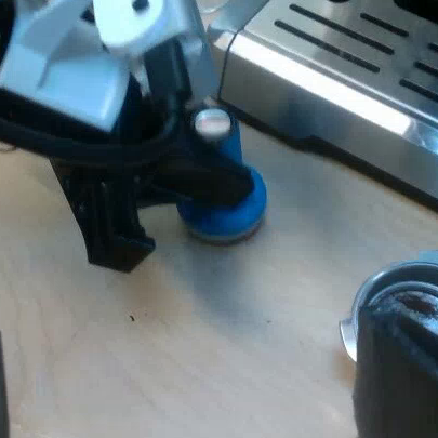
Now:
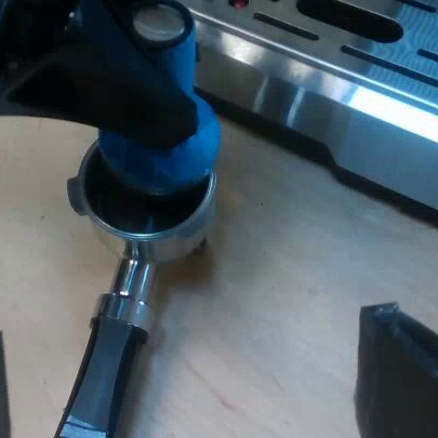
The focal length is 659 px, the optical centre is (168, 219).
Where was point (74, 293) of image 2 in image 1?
[308, 410]
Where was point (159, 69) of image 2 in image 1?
moved
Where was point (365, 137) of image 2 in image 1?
out of view
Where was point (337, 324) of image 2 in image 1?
out of view
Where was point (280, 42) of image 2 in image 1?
out of view
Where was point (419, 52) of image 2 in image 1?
out of view
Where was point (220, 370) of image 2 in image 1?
out of view
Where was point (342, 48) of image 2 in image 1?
out of view
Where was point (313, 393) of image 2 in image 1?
out of view
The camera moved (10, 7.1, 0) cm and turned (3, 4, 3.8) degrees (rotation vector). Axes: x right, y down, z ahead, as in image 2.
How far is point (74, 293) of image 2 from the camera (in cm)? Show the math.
In image 1: (308, 410)
Lens distortion: small
Corrected for the turn = (308, 410) rotated by (-3, -4, -3.8) degrees = (276, 437)
Parallax in x = 276 - 74 = 202 px
Pixels from centre = 276 - 168 = 108 px
Depth = (focal length * move right - pixels from centre * move ahead) / parallax = (659 * 10 - 108 * 0) / 202 = (6590 - 0) / 202 = 6590 / 202 = 32.6 cm
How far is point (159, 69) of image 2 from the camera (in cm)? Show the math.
In image 1: it moved, so can't triangulate
Depth ≈ 22.6 cm
